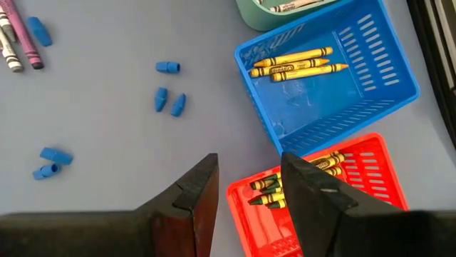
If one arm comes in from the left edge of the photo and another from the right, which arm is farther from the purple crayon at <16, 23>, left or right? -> right
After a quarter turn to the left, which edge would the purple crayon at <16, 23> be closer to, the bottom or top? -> bottom
